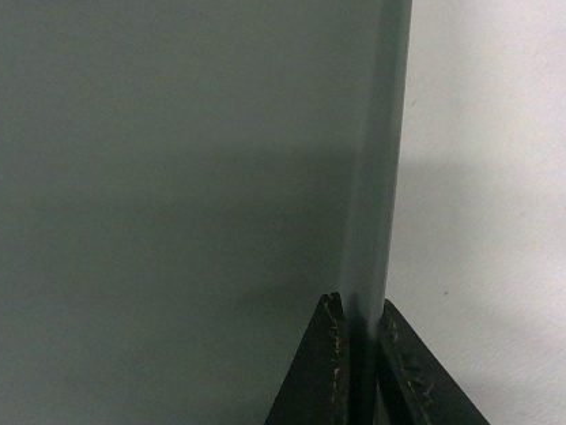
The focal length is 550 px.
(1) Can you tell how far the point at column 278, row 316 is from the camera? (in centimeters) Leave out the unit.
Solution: 11.0
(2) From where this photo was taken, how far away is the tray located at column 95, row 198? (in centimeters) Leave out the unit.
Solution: 12.8
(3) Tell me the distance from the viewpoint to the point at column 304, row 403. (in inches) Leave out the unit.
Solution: 2.9
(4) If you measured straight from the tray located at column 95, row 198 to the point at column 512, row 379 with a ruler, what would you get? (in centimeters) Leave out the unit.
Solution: 10.0
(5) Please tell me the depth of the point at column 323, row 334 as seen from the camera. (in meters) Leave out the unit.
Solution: 0.085
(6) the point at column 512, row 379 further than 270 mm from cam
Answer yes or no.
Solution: no
